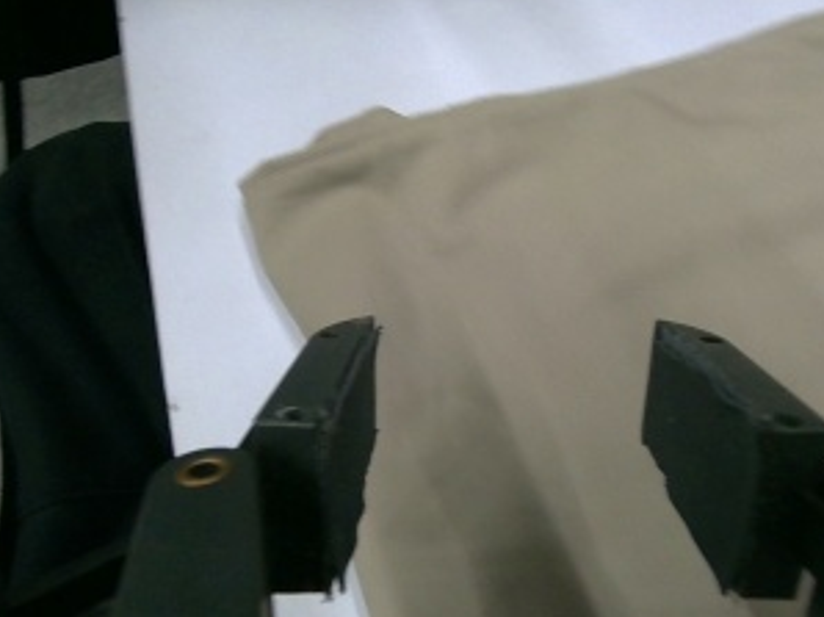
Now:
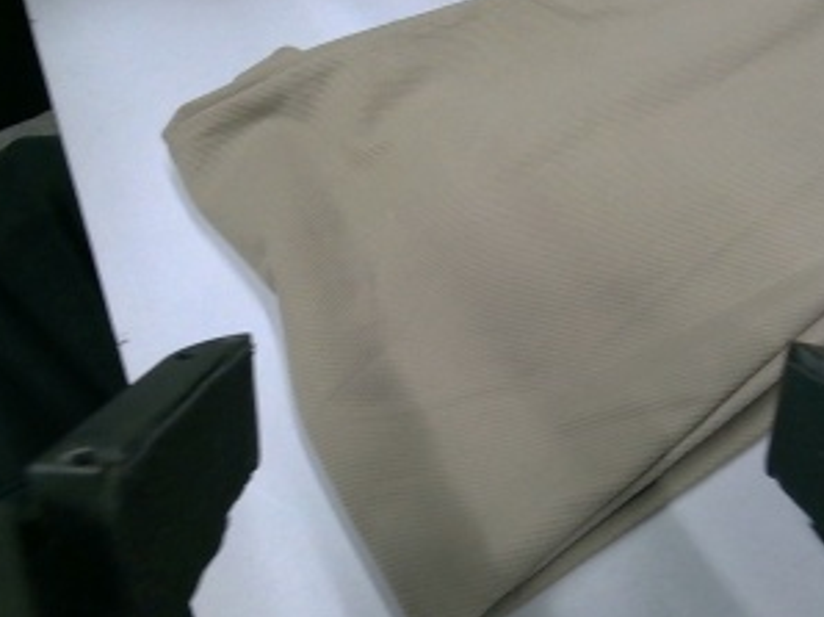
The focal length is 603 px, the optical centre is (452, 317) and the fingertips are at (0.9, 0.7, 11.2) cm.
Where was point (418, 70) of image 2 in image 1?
[517, 160]
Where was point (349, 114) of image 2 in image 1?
[438, 197]
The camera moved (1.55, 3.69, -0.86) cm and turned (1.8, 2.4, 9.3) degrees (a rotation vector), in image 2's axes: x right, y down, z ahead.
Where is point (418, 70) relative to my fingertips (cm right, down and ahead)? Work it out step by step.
In image 1: (517, 160)
Lens distortion: small
Without the rotation = (517, 160) rotated by (-1.8, -2.4, -9.3) degrees = (467, 174)
Disparity in y = 174 − 70 = 104 px
Pixels from centre = 174 − 317 = -143 px
Depth = (focal length × move down − pixels from centre × move ahead) ÷ disparity = (603 × 3.69 − (-143) × (-0.86)) ÷ 104 = (2225.07 − 122.98) ÷ 104 = 2102.09 ÷ 104 = 20.2 cm
Right of the camera = (x − centre x) × depth ÷ focal length = (418 − 452) × 20.2 ÷ 603 = -1.1 cm
Down from the camera = (y − centre y) × depth ÷ focal length = (70 − 317) × 20.2 ÷ 603 = -8.3 cm
From the fingertips = (right, down, depth) − fingertips = (-1.1, -8.3, 20.2) − (0.9, 0.7, 11.2) = (-2.0, -9.0, 9.0) cm
Between the fingers? no
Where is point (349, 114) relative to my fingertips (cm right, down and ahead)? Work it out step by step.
In image 1: (438, 197)
Lens distortion: small
Without the rotation = (438, 197) rotated by (-1.8, -2.4, -9.3) degrees = (395, 222)
Disparity in y = 222 − 114 = 108 px
Pixels from centre = 222 − 317 = -95 px
Depth = (focal length × move down − pixels from centre × move ahead) ÷ disparity = (603 × 3.69 − (-95) × (-0.86)) ÷ 108 = (2225.07 − 81.7) ÷ 108 = 2143.37 ÷ 108 = 19.8 cm
Right of the camera = (x − centre x) × depth ÷ focal length = (349 − 452) × 19.8 ÷ 603 = -3.4 cm
Down from the camera = (y − centre y) × depth ÷ focal length = (114 − 317) × 19.8 ÷ 603 = -6.7 cm
From the fingertips = (right, down, depth) − fingertips = (-3.4, -6.7, 19.8) − (0.9, 0.7, 11.2) = (-4.3, -7.4, 8.6) cm
Between the fingers? no
